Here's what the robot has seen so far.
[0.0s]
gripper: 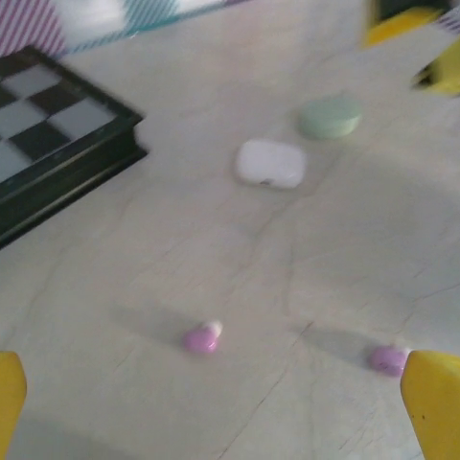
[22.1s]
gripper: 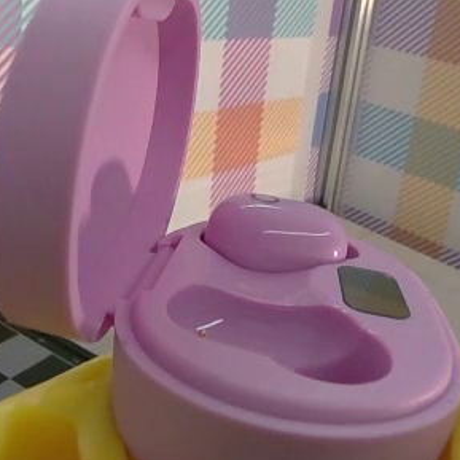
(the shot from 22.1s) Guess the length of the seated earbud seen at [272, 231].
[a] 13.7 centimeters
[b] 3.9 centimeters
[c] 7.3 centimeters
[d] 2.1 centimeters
[d] 2.1 centimeters
